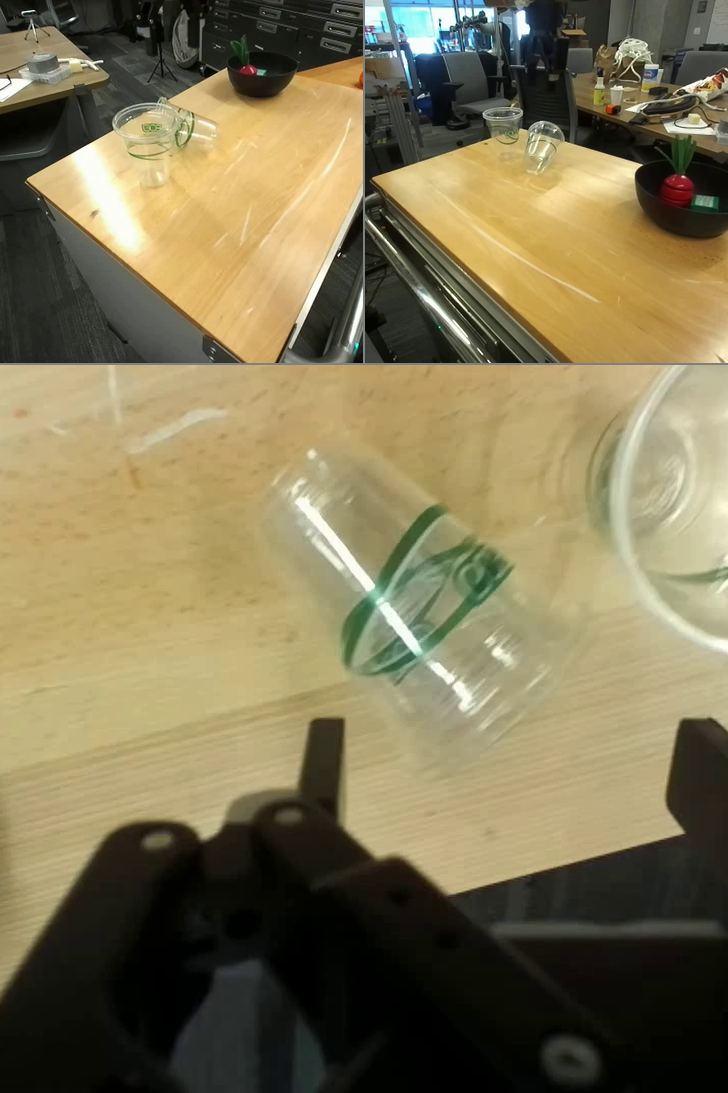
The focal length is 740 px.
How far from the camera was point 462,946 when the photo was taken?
79 millimetres

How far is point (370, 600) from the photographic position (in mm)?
322

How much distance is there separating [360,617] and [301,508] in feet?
0.17

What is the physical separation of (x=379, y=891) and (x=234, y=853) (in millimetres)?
28

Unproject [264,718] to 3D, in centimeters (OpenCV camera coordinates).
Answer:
(-4.6, -0.4, 34.3)

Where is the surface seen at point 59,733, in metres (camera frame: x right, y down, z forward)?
(-0.138, 0.002, 0.342)

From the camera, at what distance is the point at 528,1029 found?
0.07 meters

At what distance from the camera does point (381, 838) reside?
0.36 metres

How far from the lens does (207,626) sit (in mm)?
328

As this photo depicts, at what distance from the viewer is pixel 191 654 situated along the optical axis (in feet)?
1.09

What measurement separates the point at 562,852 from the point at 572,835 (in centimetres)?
1.0

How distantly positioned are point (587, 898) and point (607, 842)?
3.250 feet

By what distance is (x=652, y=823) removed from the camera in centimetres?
36.7

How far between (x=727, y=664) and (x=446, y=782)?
144 millimetres

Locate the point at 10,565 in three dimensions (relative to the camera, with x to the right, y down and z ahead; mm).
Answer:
(-148, -69, 317)

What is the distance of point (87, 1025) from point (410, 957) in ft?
0.11

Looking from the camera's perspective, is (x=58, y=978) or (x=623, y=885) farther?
(x=623, y=885)

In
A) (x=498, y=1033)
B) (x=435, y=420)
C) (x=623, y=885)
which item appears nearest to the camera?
(x=498, y=1033)

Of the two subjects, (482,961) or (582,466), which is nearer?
(482,961)

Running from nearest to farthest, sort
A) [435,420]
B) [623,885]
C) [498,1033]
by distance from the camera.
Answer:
[498,1033], [435,420], [623,885]

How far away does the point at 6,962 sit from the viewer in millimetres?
379

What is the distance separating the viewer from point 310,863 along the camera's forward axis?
10.0 cm
